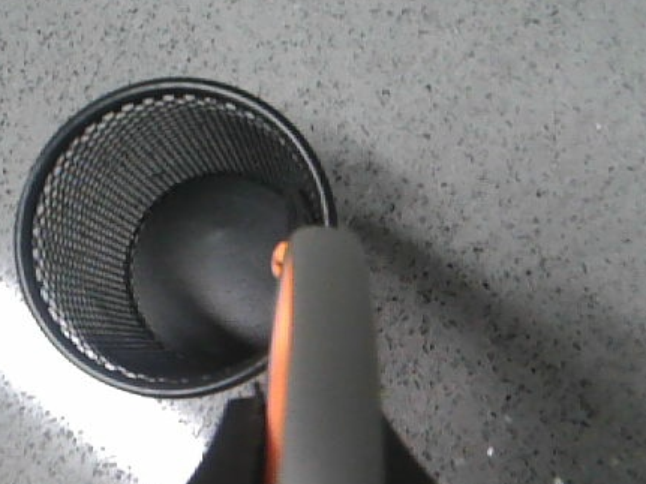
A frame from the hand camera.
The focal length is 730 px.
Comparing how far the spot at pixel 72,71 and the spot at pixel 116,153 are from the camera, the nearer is the spot at pixel 116,153.
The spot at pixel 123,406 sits 29 centimetres from the camera.
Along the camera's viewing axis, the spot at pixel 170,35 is 31 centimetres out.
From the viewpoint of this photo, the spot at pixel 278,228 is 29 centimetres away.
